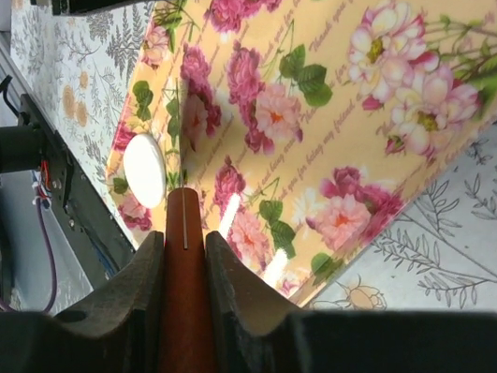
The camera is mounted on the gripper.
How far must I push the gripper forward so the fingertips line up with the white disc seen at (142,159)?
0.155 m
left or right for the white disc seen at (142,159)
left
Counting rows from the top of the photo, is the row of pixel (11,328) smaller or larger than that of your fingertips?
larger
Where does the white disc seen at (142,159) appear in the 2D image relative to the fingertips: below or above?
above
